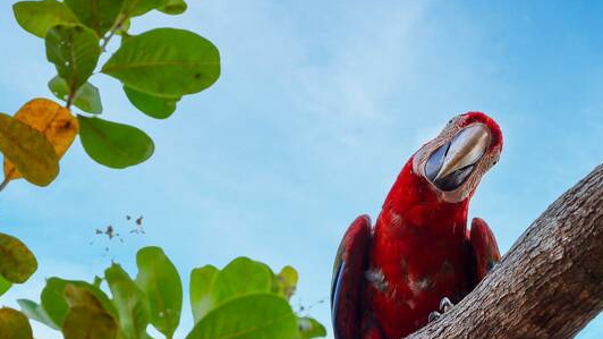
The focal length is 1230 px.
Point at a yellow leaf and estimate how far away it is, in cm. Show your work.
Pixel: (45, 126)
Opposite edges: (5, 176), (64, 107)
Size in pixels = sqrt((64 - 5)**2 + (176 - 107)**2) = 91 px
Real size ~ 11.0 cm
Distance = focal length * real size / size in pixels = 1230 * 11.0 / 91 = 148.7 cm
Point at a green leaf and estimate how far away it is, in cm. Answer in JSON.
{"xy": [239, 332], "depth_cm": 160.7}
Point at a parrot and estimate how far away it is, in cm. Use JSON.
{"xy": [416, 295], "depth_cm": 184.1}
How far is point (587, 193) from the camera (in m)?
1.372
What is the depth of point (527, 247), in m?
1.396
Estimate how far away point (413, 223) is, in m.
1.858
